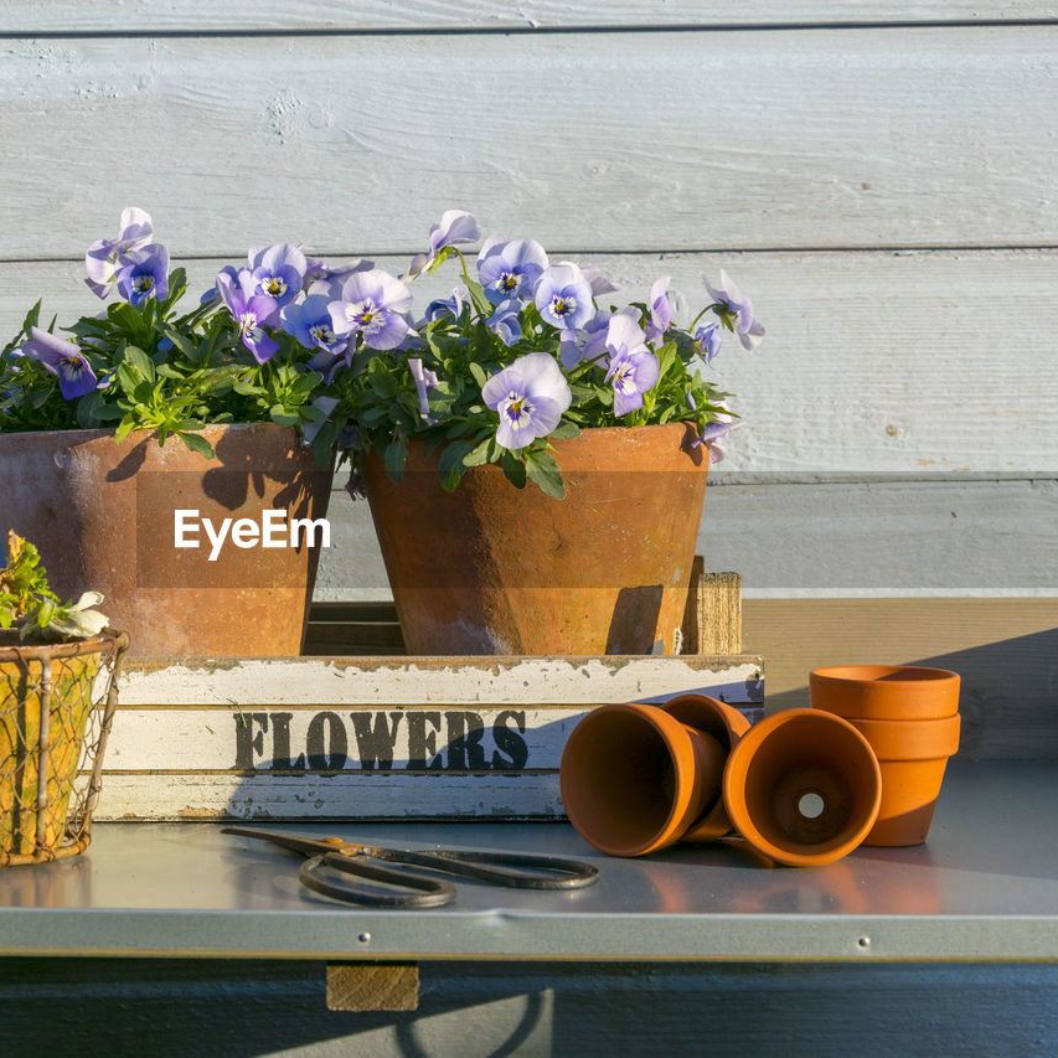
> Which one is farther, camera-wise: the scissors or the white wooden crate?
the white wooden crate
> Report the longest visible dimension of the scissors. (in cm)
17.6 centimeters
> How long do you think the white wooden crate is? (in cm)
34.7 centimeters
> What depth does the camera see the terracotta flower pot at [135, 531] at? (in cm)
93.2 centimeters
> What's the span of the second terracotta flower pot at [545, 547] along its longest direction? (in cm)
17.0 centimeters
